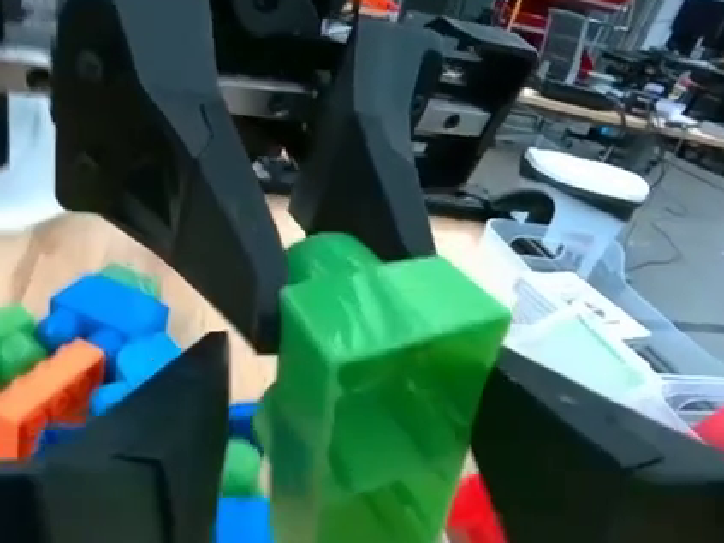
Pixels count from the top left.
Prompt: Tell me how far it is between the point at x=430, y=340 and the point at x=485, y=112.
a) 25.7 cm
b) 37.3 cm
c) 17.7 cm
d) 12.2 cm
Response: d

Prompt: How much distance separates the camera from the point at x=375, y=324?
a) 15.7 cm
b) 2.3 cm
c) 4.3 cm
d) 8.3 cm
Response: d

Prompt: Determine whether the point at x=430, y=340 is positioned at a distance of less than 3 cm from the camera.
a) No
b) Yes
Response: a

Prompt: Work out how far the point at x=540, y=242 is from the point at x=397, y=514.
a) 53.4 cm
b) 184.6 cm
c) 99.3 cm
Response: a

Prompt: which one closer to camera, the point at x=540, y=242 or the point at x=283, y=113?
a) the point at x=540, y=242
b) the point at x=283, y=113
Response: b

